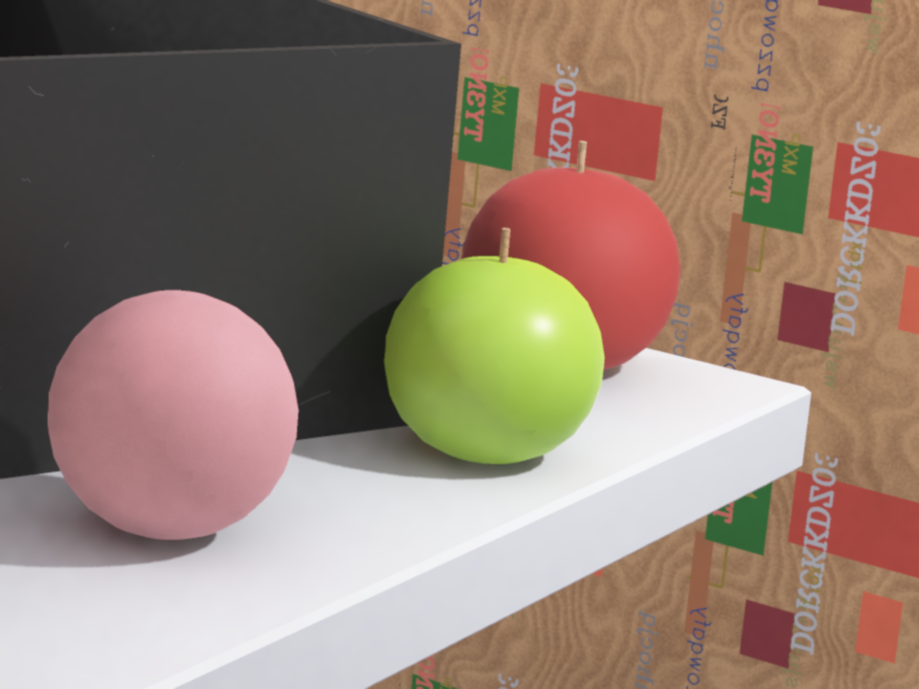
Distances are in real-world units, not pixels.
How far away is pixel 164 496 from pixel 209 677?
0.066 m

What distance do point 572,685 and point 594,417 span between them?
57.4 centimetres

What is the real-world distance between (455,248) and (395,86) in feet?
1.988

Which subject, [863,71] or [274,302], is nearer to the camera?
[274,302]

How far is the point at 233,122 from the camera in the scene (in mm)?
808

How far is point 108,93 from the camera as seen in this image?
782 millimetres

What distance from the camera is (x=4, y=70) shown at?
0.761 meters

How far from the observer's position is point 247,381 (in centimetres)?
73.3

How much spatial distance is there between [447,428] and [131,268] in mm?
103

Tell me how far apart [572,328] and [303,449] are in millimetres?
90

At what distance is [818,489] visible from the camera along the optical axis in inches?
53.41

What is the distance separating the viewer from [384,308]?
0.858 m

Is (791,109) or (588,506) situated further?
(791,109)

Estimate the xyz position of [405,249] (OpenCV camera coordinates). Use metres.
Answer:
(-0.016, -0.029, 0.857)

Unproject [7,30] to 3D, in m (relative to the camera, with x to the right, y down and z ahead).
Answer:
(-0.173, -0.121, 1.082)

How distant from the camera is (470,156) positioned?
142.8 cm

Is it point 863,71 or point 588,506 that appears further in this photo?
point 863,71

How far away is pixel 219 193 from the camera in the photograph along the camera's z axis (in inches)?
31.98

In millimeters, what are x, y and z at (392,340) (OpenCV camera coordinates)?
(-20, -1, 835)

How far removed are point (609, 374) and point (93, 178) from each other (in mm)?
231

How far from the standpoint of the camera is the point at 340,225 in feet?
2.757
